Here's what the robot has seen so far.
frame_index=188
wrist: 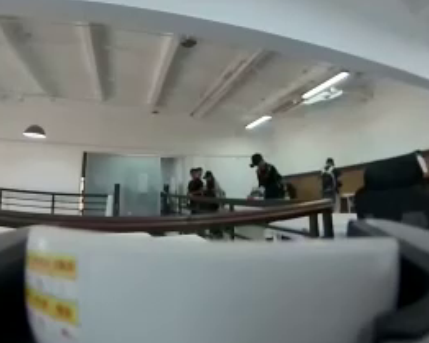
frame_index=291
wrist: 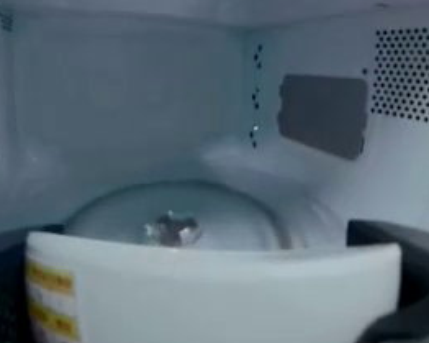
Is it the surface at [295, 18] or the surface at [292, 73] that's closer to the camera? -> surface at [295, 18]
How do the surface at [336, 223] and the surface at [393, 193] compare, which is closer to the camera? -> surface at [393, 193]
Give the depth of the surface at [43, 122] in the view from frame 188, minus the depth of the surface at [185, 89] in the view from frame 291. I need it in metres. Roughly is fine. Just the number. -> 4.2
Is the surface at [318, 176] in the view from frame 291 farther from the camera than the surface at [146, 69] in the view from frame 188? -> no
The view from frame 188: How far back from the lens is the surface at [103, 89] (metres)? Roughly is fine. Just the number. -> 4.8
